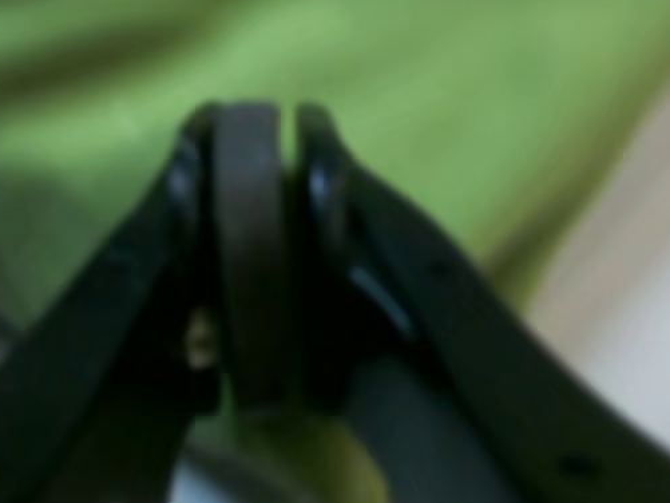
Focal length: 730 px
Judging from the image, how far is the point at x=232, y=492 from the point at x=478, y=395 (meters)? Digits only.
0.098
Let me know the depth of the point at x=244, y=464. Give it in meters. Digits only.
0.150
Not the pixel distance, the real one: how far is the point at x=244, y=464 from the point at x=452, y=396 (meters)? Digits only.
0.093
